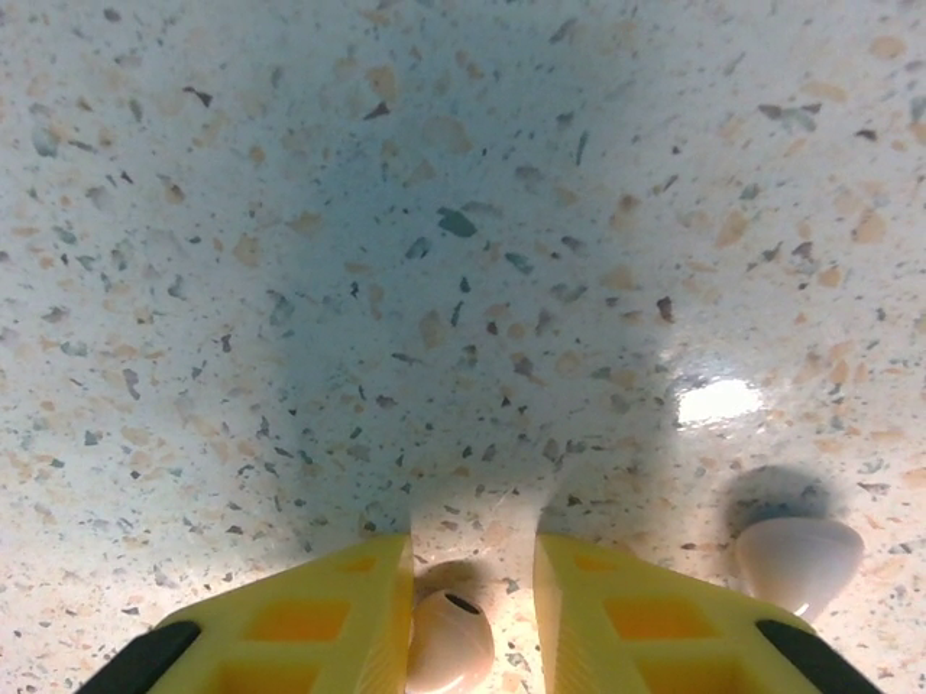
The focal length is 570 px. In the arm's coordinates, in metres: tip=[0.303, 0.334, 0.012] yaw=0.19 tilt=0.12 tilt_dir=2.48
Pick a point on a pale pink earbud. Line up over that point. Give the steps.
Pale pink earbud: pixel (453, 641)
Where the gripper would land: (473, 562)
Gap right in the picture ≈ -0.003 m
Gap up in the picture ≈ -0.010 m
Picture right, in the arm's axes = (cos(yaw), sin(yaw)) = (cos(0.19), sin(0.19)) = (0.982, 0.189)
Picture up, in the arm's axes = (-sin(yaw), cos(yaw)) = (-0.189, 0.982)
Move = gap right × picture right + gap up × picture up = -0.003 × (0.982, 0.189) + (-0.010) × (-0.189, 0.982) = (-0.001, -0.010) m
Goal = tip + move = (0.303, 0.334) + (-0.001, -0.010) = (0.302, 0.324) m
Length of the move = √((-0.001)² + (-0.010)²) = 0.010 m
Lined up before moving (within 0.02 m)? 0.010 < 0.02, so yes
